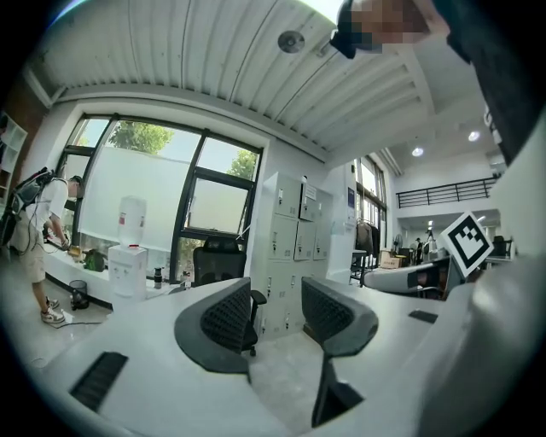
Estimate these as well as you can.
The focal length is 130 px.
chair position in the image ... x=220, y=259
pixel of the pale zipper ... Pale zipper not found
